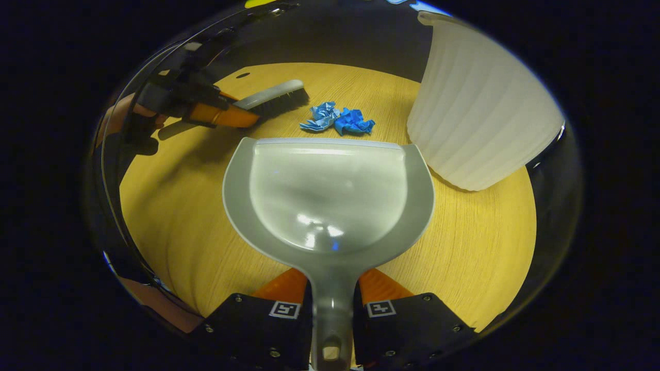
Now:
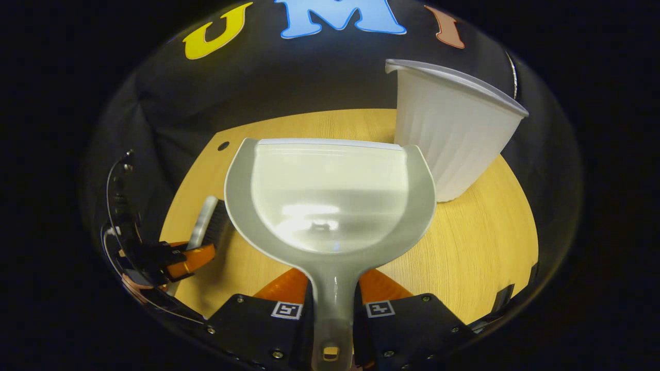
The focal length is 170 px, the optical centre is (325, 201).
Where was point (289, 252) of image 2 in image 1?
moved
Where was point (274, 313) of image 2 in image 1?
on the gripper
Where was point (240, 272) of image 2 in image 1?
hidden
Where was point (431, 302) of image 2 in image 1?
on the gripper
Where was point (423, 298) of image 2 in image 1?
on the gripper
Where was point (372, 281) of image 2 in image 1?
on the gripper
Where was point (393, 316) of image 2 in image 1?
on the gripper
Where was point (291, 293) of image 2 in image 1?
on the gripper
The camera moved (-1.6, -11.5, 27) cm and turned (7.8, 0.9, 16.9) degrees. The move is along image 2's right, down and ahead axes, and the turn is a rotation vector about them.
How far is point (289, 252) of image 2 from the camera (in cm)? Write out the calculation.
Match in image 1: it moved, so can't triangulate
Depth: about 12.8 cm
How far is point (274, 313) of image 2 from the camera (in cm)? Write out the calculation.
Match in image 1: it moves with the camera, so can't triangulate
Depth: about 6.1 cm
